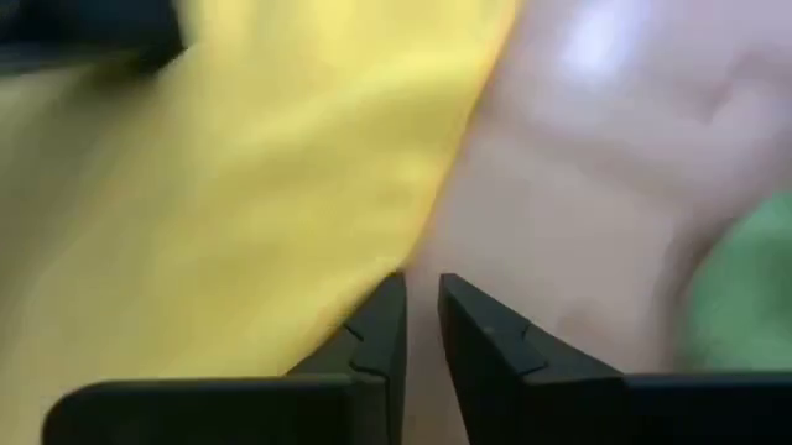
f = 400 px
How far is it from the fingertips to the yellow cloth at 218,189 in millimeters? Format: JSON
Answer:
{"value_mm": 74}
